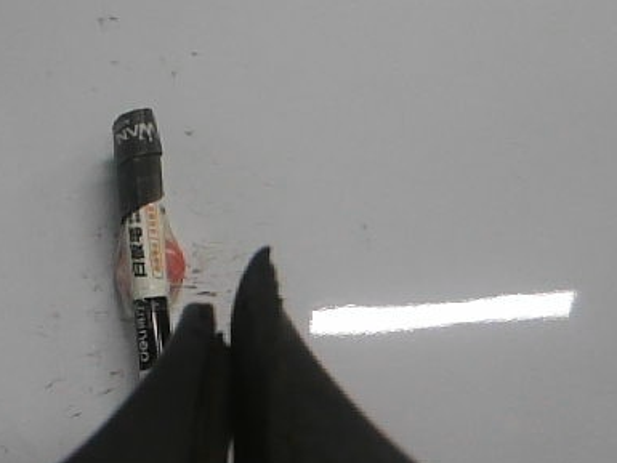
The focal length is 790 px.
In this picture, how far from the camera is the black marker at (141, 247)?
Around 31.9 cm.

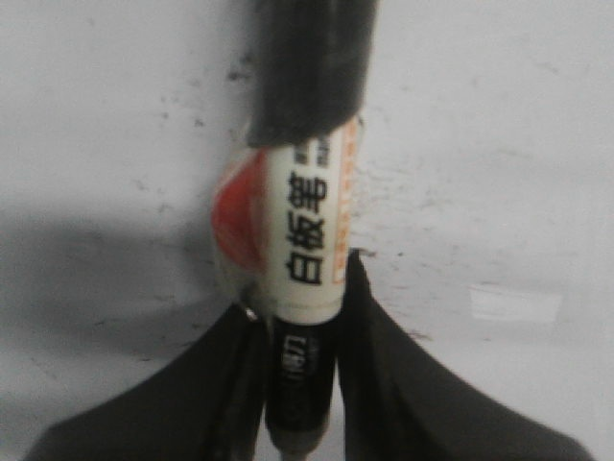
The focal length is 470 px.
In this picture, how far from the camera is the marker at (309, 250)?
Around 8.6 cm.

